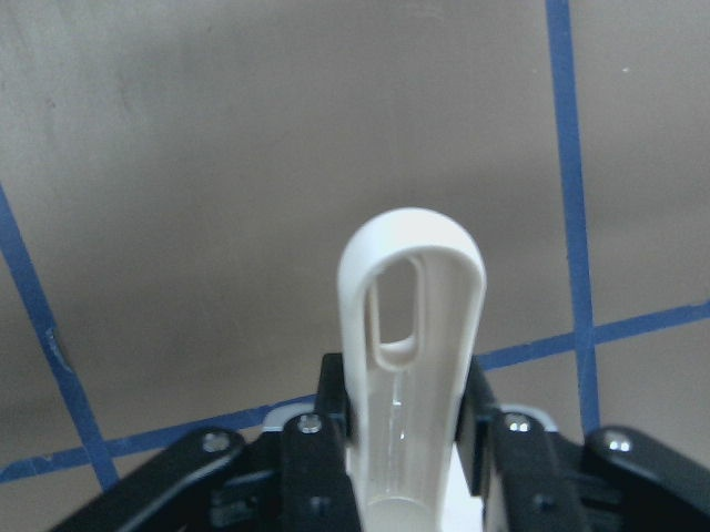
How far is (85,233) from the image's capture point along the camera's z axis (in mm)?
217

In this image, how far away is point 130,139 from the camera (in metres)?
0.21

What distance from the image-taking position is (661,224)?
0.24m

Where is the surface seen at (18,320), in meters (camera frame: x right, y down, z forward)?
(-0.149, 0.024, 0.223)

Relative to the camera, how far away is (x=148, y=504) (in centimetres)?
8.6

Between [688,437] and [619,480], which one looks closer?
[619,480]

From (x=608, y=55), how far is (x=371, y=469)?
19.7 cm

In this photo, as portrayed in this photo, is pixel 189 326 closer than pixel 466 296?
No

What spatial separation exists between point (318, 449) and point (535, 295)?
0.563 ft

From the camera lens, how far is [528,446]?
0.10 meters

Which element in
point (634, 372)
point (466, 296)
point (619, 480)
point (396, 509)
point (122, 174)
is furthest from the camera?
point (634, 372)

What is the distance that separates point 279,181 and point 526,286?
0.12 metres

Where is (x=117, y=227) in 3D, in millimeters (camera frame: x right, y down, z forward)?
(-103, -16, 218)

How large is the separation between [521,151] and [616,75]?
0.05 meters

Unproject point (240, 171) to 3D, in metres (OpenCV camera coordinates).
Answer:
(-0.051, -0.040, 0.217)

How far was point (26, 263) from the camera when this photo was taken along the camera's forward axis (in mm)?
219

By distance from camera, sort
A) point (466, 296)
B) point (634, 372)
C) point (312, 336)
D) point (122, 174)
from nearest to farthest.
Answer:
point (466, 296)
point (122, 174)
point (312, 336)
point (634, 372)

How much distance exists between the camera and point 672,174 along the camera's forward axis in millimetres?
238

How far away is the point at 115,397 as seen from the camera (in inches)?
9.20

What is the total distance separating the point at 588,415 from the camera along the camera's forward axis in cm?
26.7

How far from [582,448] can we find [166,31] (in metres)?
0.20

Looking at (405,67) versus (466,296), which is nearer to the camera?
(466,296)

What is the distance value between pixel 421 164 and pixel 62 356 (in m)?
0.18
